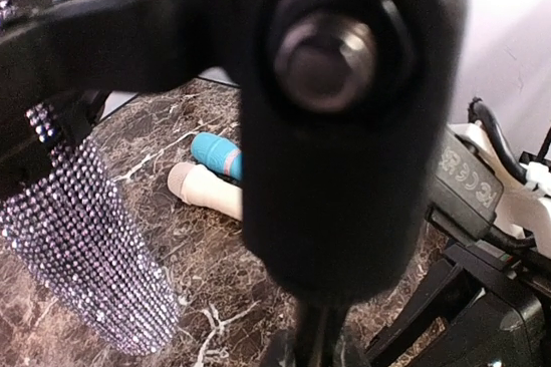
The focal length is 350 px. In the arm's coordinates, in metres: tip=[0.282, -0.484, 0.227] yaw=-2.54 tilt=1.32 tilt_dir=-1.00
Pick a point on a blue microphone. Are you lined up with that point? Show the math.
Blue microphone: at (215, 151)
Spot straight below the gripper: (313, 340)
Error right in the image ≈ -0.103 m
Error up in the image ≈ 0.300 m
Image right, in the arm's axes = (cos(yaw), sin(yaw)) = (cos(-2.54), sin(-2.54)) = (-0.824, -0.566)
Image up, in the arm's axes = (-sin(yaw), cos(yaw)) = (0.566, -0.824)
Move = error right × image right + error up × image up = -0.103 × (-0.824, -0.566) + 0.300 × (0.566, -0.824) = (0.255, -0.189) m
Goal = tip + move = (0.282, -0.484) + (0.255, -0.189) = (0.537, -0.673) m
Length of the move = √(0.255² + (-0.189)²) = 0.317 m
Lined up (within 0.02 m)? 0.317 ≥ 0.02, so no
